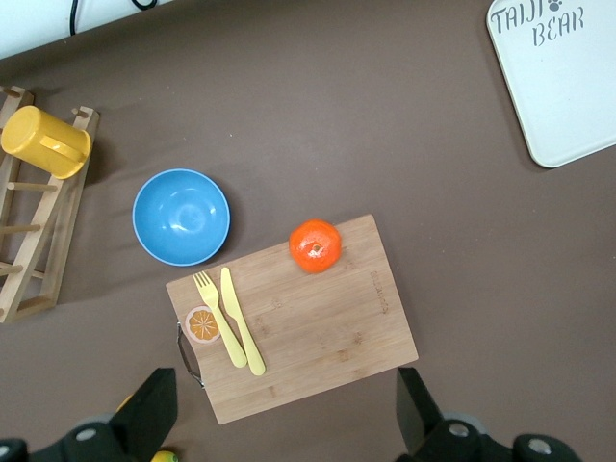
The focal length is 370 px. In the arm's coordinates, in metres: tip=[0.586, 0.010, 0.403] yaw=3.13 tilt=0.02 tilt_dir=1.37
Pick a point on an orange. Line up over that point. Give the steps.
Orange: at (315, 243)
Spot straight below the gripper: (304, 255)
Offset right in the image ~ 0.014 m
Offset up in the image ~ 0.016 m
Image right, in the arm's axes = (cos(yaw), sin(yaw)) = (cos(3.13), sin(3.13)) = (-1.000, 0.012)
Image up, in the arm's axes = (-sin(yaw), cos(yaw)) = (-0.012, -1.000)
Move = offset right * image right + offset up * image up = 0.014 * (-1.000, 0.012) + 0.016 * (-0.012, -1.000) = (-0.014, -0.016) m
Target = tip + move = (0.586, 0.010) + (-0.014, -0.016) = (0.572, -0.006) m
Length of the move = sqrt((-0.014)**2 + (-0.016)**2) = 0.021 m
Lined up already (within 0.02 m)? 0.021 >= 0.02, so no
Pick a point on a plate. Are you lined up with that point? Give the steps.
Plate: at (180, 209)
Spot straight below the gripper: (304, 255)
Offset right in the image ~ -0.184 m
Offset up in the image ~ 0.063 m
Image right, in the arm's axes = (cos(yaw), sin(yaw)) = (cos(3.13), sin(3.13)) = (-1.000, 0.012)
Image up, in the arm's axes = (-sin(yaw), cos(yaw)) = (-0.012, -1.000)
Move = offset right * image right + offset up * image up = -0.184 * (-1.000, 0.012) + 0.063 * (-0.012, -1.000) = (0.183, -0.065) m
Target = tip + move = (0.586, 0.010) + (0.183, -0.065) = (0.769, -0.055) m
Length of the move = sqrt(0.183**2 + (-0.065)**2) = 0.194 m
Lined up (within 0.02 m)? 0.194 >= 0.02, so no
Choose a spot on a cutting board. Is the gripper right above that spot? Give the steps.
Cutting board: at (328, 329)
Spot straight below the gripper: (304, 255)
Offset right in the image ~ 0.032 m
Offset up in the image ~ -0.124 m
Image right, in the arm's axes = (cos(yaw), sin(yaw)) = (cos(3.13), sin(3.13)) = (-1.000, 0.012)
Image up, in the arm's axes = (-sin(yaw), cos(yaw)) = (-0.012, -1.000)
Move = offset right * image right + offset up * image up = 0.032 * (-1.000, 0.012) + (-0.124) * (-0.012, -1.000) = (-0.031, 0.124) m
Target = tip + move = (0.586, 0.010) + (-0.031, 0.124) = (0.555, 0.134) m
Length of the move = sqrt((-0.031)**2 + 0.124**2) = 0.128 m
Lined up (within 0.02 m)? 0.128 >= 0.02, so no
